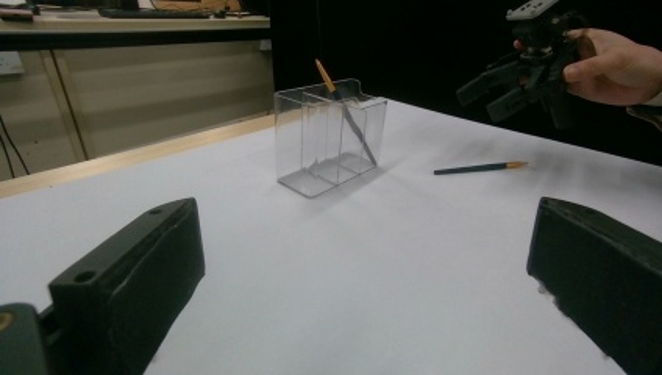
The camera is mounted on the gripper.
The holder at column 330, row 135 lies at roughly 34.1 cm from the camera.
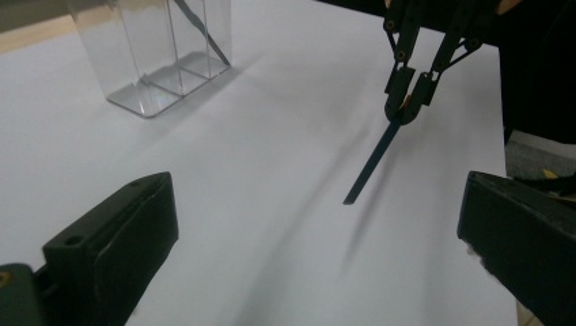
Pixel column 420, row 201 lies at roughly 22.5 cm from the camera.
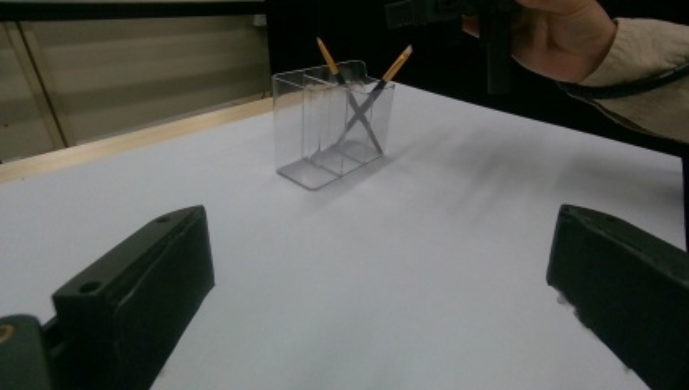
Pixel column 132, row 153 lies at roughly 38.4 cm from the camera.
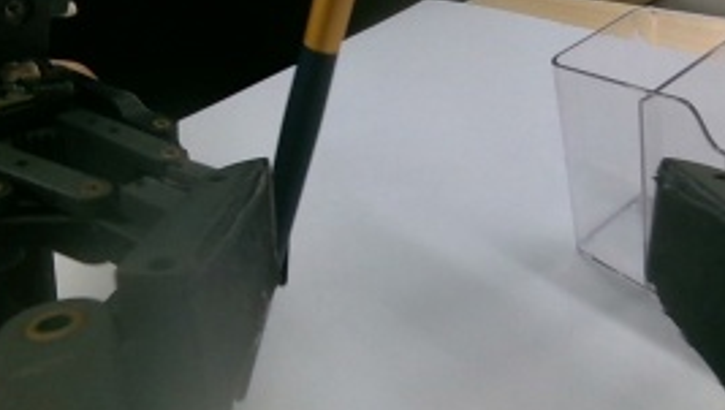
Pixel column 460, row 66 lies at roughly 46.8 cm from the camera.
